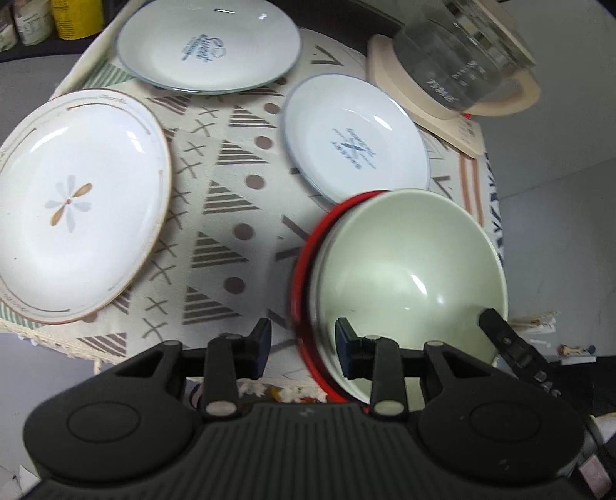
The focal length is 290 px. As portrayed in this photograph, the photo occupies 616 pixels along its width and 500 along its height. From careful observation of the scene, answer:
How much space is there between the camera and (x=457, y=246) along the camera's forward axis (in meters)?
0.19

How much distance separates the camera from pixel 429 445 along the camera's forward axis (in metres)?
0.04

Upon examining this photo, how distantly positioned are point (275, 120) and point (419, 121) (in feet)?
0.65

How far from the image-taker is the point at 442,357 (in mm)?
82

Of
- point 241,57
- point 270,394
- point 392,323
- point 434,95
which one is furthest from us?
point 434,95

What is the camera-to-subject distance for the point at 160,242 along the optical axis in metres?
0.21

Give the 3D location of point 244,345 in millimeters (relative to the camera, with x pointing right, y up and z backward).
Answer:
(-22, -33, -99)

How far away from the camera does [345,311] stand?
194mm

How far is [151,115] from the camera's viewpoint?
0.612 ft

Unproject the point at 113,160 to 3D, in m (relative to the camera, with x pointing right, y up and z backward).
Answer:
(-0.161, 0.080, -0.192)

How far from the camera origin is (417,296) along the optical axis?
0.21m

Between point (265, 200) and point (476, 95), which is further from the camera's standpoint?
point (476, 95)

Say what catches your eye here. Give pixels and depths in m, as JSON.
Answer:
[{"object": "flower motif", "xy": [77, 207], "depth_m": 0.179}, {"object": "pale green ceramic bowl", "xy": [408, 269], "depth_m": 0.210}, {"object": "red-rimmed bowl", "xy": [298, 277], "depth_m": 0.165}]

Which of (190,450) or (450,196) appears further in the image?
(450,196)

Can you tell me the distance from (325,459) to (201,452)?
0.079 ft

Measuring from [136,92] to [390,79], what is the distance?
30.3cm

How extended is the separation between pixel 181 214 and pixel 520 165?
0.92m

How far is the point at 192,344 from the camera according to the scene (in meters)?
0.21
